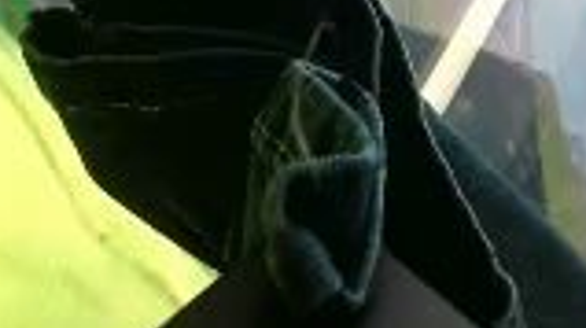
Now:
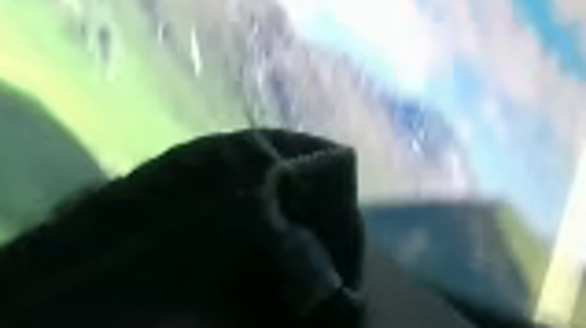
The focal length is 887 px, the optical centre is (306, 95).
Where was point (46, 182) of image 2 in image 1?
out of view
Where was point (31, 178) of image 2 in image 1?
out of view
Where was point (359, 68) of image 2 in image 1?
out of view
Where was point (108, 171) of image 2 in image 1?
out of view
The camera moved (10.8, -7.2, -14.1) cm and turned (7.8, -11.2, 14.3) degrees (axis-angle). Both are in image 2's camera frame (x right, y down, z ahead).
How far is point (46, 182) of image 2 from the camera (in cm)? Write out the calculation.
In image 1: out of view, so can't triangulate
Depth ≈ 47.4 cm
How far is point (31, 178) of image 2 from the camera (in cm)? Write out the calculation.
In image 1: out of view, so can't triangulate
Depth ≈ 47.1 cm
